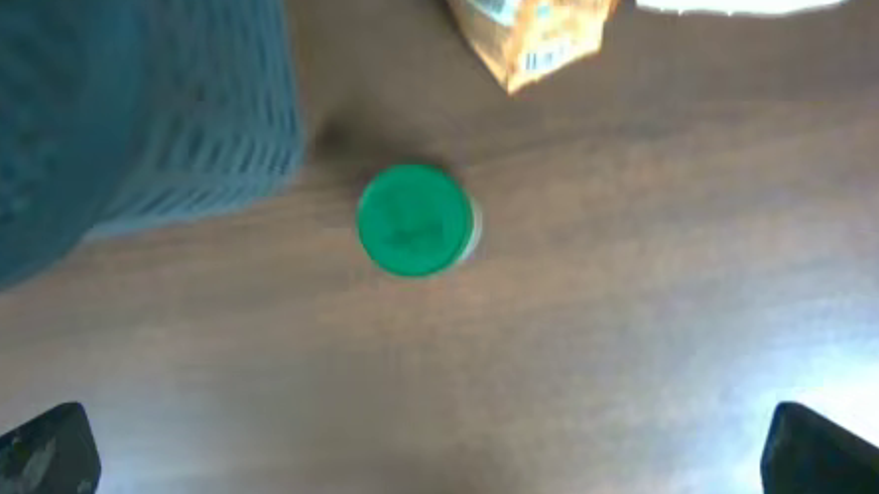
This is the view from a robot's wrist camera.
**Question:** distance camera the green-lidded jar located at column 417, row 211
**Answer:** roughly 37.1 centimeters

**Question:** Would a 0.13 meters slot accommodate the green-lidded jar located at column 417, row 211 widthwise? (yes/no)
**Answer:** yes

